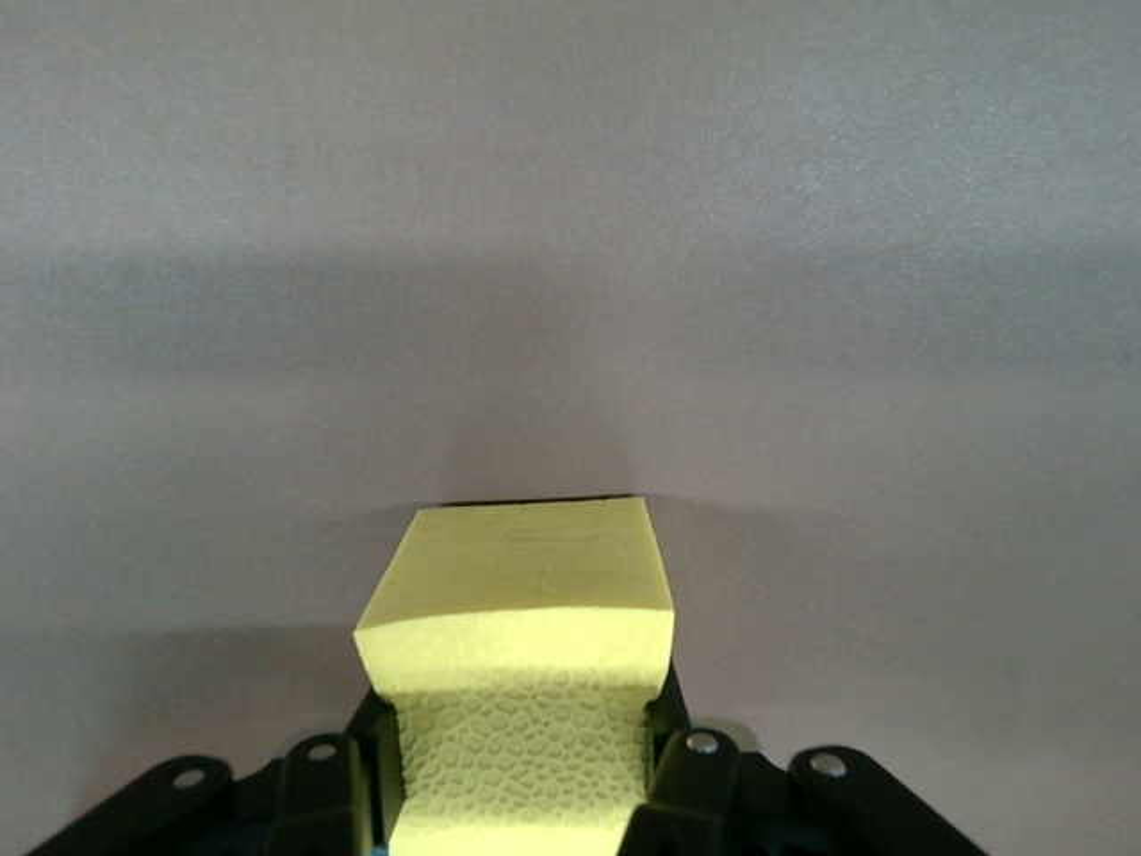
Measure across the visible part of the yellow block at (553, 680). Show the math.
True size ≈ 5.4 cm
Edge pixels: (374, 690), (664, 674)
Size in pixels = sqrt((664 - 374)^2 + (690 - 674)^2) = 290 px
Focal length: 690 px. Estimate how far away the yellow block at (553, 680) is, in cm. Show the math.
Distance from the camera = focal length * true size / size in pixels = 690 * 5.4 / 290 = 12.8 cm
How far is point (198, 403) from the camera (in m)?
0.18
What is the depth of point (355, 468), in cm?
18.7
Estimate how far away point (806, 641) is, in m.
0.20
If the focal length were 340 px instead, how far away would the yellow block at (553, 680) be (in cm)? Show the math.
Distance from the camera = focal length * true size / size in pixels = 340 * 5.4 / 290 = 6.3 cm
